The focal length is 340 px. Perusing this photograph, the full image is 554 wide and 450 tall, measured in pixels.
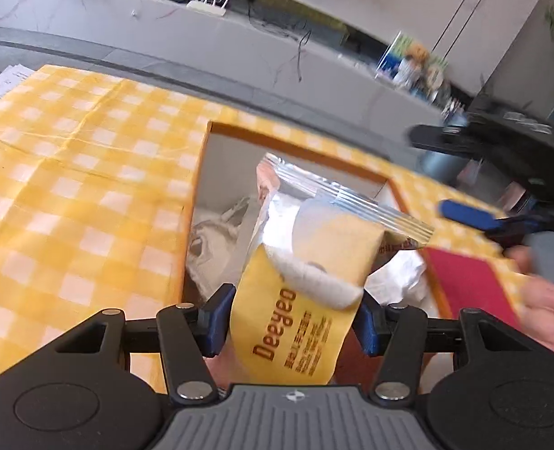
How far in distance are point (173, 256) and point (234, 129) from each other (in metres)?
0.129

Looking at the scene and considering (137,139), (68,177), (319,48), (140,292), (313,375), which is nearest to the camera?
(313,375)

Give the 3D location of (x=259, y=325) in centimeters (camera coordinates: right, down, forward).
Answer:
(-0.6, 3.5, 11.3)

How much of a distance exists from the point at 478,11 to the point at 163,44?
1700mm

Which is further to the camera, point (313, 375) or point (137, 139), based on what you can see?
point (137, 139)

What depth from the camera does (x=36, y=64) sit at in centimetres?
105.0

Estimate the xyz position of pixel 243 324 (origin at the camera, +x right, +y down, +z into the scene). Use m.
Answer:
(-0.012, 0.035, 0.114)

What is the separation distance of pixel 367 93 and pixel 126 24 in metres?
1.234

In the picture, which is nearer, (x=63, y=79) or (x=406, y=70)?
(x=63, y=79)

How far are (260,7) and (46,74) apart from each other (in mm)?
1364

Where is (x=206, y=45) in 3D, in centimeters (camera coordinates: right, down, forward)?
(-33.4, -81.9, 137.6)

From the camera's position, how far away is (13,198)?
260 millimetres

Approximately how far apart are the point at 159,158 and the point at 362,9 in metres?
1.576

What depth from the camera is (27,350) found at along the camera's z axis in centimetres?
18.6

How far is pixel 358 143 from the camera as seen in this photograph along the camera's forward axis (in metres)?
1.583

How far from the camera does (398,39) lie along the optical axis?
1538mm

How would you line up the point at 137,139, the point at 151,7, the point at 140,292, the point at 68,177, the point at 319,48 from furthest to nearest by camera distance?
the point at 319,48 → the point at 151,7 → the point at 137,139 → the point at 68,177 → the point at 140,292

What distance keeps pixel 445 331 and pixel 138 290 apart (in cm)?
24.4

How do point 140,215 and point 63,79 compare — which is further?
point 63,79

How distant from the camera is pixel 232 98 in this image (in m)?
1.402

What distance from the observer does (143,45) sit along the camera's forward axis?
134.8 centimetres

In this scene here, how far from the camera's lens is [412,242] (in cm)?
12.2

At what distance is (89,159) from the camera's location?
0.338m
